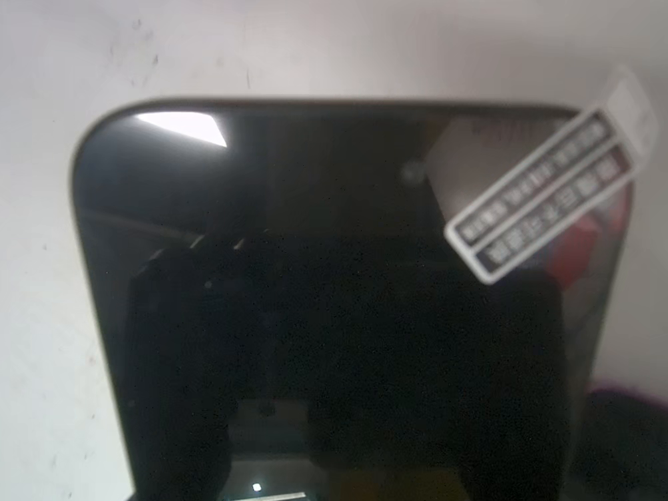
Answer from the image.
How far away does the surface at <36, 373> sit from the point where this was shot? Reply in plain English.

The surface at <36, 373> sits 18.9 cm from the camera.

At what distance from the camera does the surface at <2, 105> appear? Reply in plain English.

From where the picture was taken, the surface at <2, 105> is about 20.7 cm away.

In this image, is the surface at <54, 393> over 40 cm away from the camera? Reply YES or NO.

NO

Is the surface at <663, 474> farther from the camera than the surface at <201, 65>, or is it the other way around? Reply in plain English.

Seen from the camera, of the surface at <663, 474> and the surface at <201, 65> the further one is the surface at <201, 65>.

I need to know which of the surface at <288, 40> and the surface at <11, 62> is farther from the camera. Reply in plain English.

Checking the surface at <288, 40> against the surface at <11, 62>, the farther from the camera turns out to be the surface at <11, 62>.

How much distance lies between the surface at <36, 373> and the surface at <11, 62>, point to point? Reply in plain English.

Measured in 3D, the distance from the surface at <36, 373> to the surface at <11, 62> is 13.1 cm.

